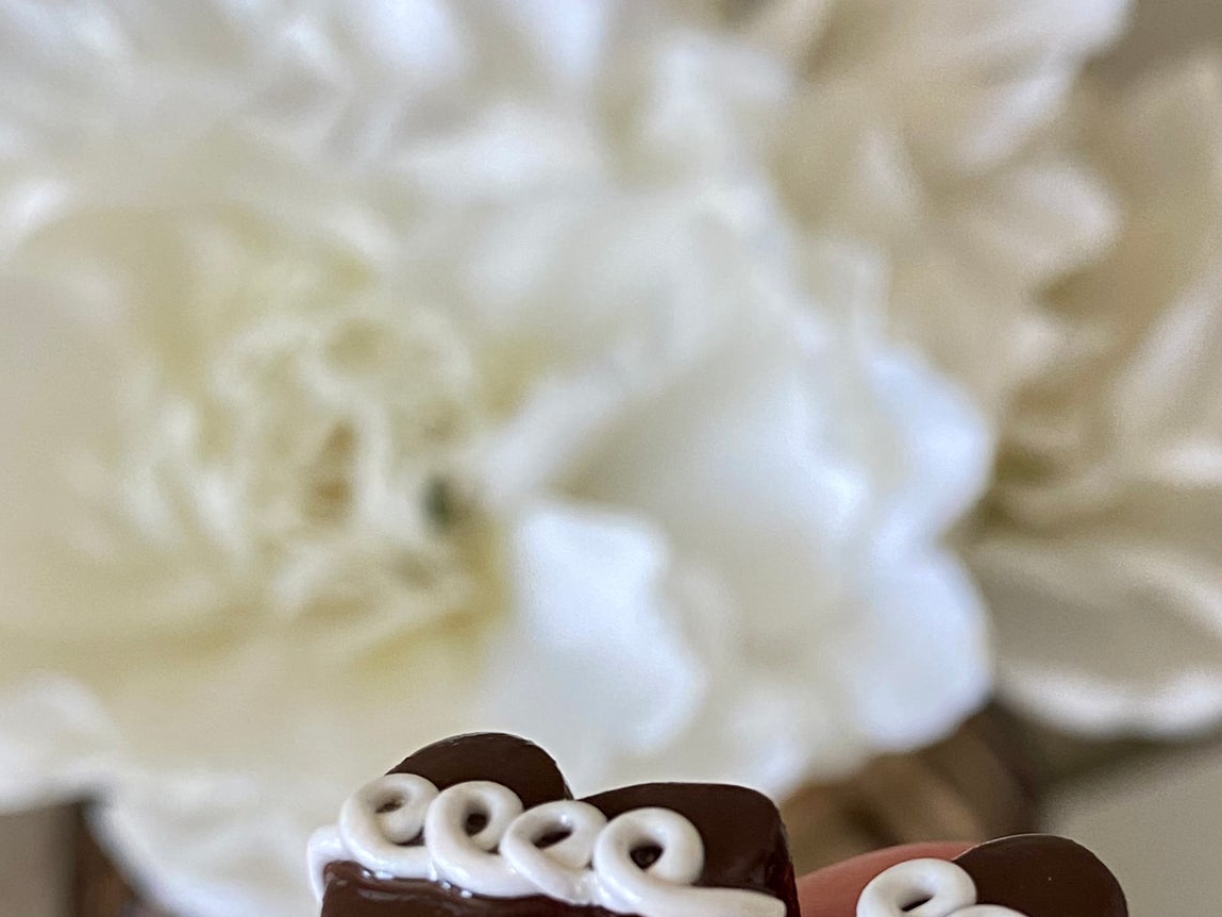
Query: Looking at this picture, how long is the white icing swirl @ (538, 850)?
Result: 15mm or so.
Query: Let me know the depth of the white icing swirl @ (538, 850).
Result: Maybe 92mm.
